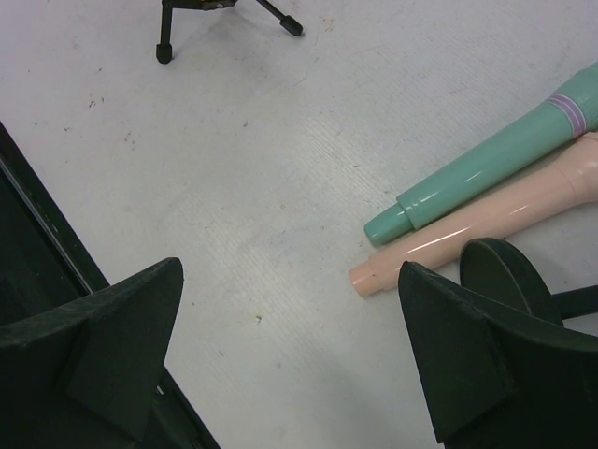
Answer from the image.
- How far would the fingers have to move in a straight line to touch the tripod? Round it. Tell me briefly.
- The separation between the fingertips and the tripod measures 12 inches.
